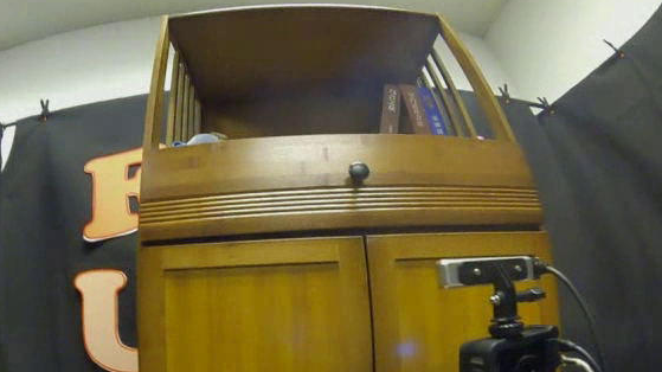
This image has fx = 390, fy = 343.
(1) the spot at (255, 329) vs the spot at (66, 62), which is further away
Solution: the spot at (66, 62)
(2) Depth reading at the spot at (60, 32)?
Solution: 2.116 m
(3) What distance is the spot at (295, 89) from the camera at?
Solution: 0.982 m
